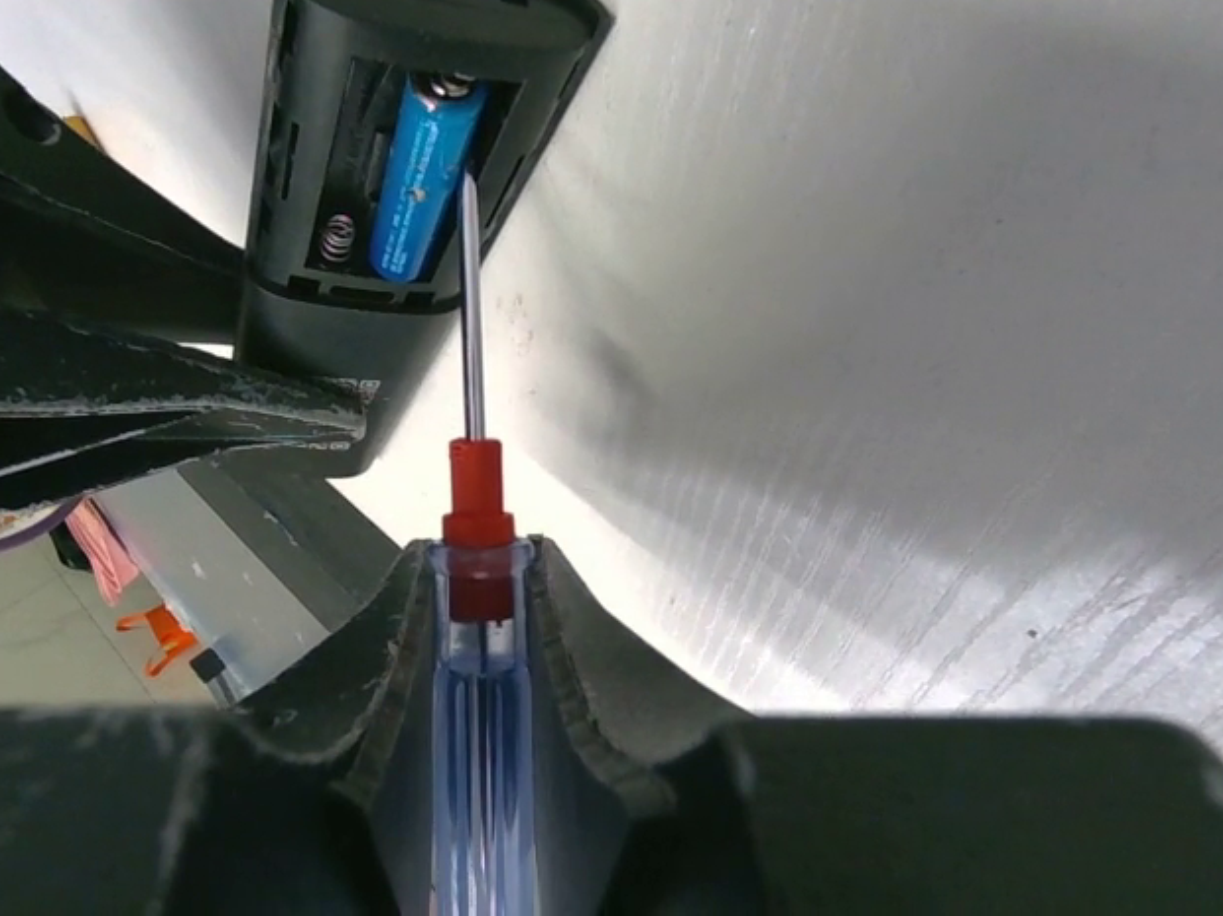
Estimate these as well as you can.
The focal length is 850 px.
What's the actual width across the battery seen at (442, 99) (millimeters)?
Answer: 10 mm.
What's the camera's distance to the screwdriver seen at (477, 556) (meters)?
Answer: 0.125 m.
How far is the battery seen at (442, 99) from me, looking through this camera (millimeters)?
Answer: 108 mm.
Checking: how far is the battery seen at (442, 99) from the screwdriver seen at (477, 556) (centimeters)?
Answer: 6.3 cm.
